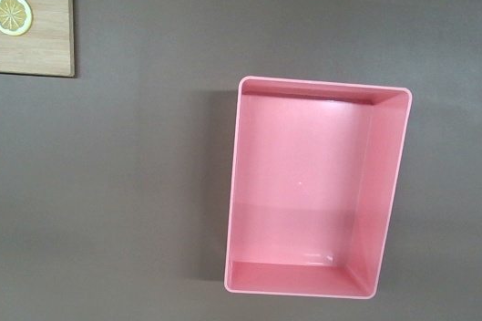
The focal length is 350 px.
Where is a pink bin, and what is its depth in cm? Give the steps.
Location: (318, 145)
Edge pixels: (232, 183), (393, 195)
Apparent size = √((393 − 232)² + (195 − 183)²) = 161 px
Actual size ≈ 25.3 cm
Distance = focal length × actual size / apparent size = 350 × 25.3 / 161 = 55.0 cm
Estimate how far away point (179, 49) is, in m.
0.556
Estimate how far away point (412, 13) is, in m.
0.545
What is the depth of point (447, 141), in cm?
59.4
